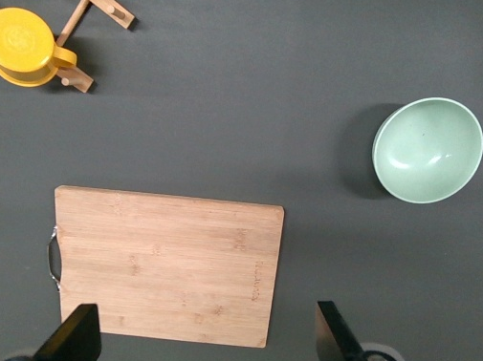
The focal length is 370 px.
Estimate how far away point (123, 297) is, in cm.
57.2
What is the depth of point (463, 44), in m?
0.470
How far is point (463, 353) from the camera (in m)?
0.595
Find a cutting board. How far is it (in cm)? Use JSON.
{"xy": [173, 267], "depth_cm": 55.4}
